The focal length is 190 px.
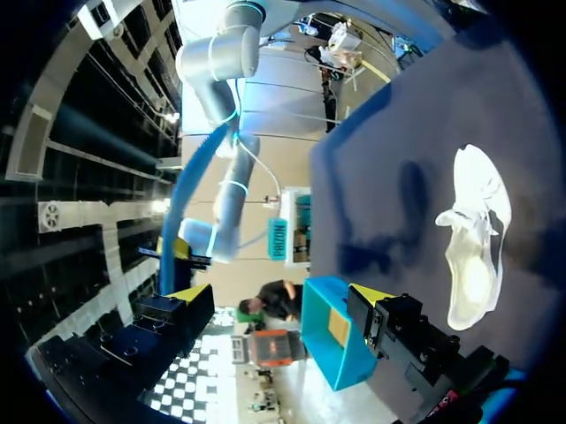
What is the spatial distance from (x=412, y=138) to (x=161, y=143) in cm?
729.7

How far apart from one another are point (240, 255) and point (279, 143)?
59.52 inches

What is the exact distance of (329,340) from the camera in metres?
0.664

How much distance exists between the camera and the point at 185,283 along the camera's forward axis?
26.7 cm

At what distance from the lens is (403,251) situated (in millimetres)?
391

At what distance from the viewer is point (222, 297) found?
96.26 inches

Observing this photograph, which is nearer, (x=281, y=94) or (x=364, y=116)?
(x=364, y=116)

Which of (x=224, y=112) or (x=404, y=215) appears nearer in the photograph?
(x=404, y=215)

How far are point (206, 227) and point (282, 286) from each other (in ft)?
5.700

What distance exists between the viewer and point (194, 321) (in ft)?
0.240

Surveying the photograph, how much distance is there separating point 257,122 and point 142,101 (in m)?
4.747

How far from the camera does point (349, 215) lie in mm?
653

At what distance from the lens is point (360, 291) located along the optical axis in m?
0.088

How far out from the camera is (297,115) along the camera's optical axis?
1.990m

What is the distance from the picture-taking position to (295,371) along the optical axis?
355.9cm

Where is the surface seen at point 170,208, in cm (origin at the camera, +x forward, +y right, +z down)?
(18.2, -12.4, -0.9)

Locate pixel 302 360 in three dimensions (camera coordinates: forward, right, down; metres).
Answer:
(3.239, 0.461, 3.216)

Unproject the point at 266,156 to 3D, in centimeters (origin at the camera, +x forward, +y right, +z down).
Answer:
(208.2, -17.0, -69.2)

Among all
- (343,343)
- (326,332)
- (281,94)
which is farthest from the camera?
(281,94)

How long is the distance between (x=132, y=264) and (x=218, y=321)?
386.0 centimetres

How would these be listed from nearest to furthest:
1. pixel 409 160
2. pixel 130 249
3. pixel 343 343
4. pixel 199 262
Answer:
1. pixel 199 262
2. pixel 409 160
3. pixel 343 343
4. pixel 130 249

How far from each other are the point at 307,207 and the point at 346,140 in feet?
4.388

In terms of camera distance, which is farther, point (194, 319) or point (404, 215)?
point (404, 215)
